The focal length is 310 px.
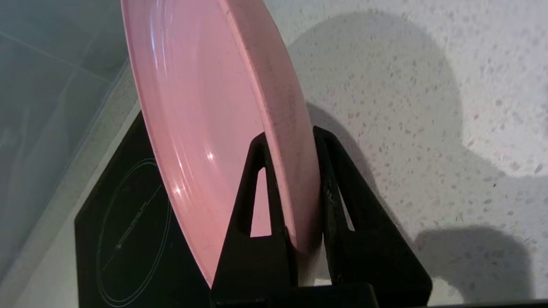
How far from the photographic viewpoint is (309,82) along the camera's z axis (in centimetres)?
29.6

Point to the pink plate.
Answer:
[198,104]

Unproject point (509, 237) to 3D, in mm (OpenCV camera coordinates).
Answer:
(121, 43, 159)

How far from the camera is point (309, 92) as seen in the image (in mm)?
292

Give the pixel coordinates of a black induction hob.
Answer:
(126, 237)

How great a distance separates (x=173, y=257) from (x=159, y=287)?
37 mm

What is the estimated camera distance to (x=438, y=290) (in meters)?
0.174

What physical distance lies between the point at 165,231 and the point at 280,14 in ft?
0.952

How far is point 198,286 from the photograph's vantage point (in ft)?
0.984

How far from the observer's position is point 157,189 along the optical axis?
0.420 m

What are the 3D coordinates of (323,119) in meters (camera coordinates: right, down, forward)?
(0.043, -0.030, 0.271)

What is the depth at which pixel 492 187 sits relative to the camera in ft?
0.561

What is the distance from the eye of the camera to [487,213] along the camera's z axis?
169mm

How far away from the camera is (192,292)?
0.304m
